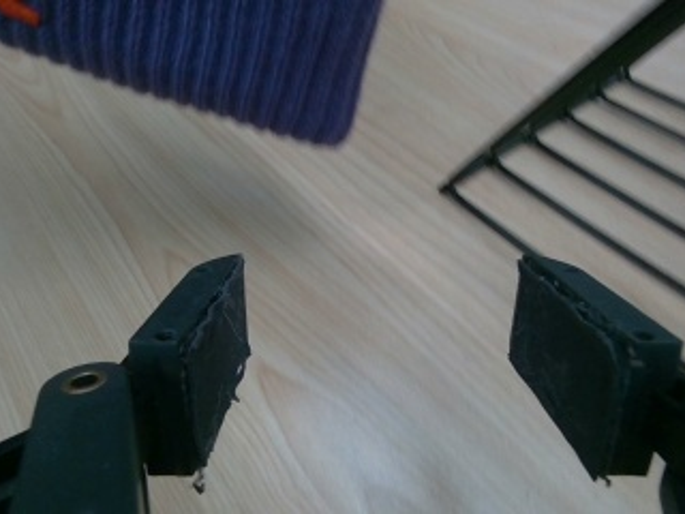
Distance from camera to point (422, 176): does it exceed 50 centimetres?
No
Say the depth of point (390, 82). Measure in cm. Round it. Spell it out.
Twenty-nine centimetres
Tell me the distance between point (399, 313) and point (422, 176). Measure in cm. Round it. Spell it out.
Eight centimetres
how much behind point (309, 50) is point (296, 341)
Measure in cm. Round it. Spell it out.
Three centimetres
How much distance separates the camera from point (454, 238)? Measure in cm. Round it. Spell it out.
Twenty-one centimetres
Please give distance of point (454, 238) from point (198, 482). Measure in cm. Round it. Spell it out.
Fourteen centimetres
I need to know which is nearer the camera, point (198, 482) or point (399, 313).
Point (198, 482)
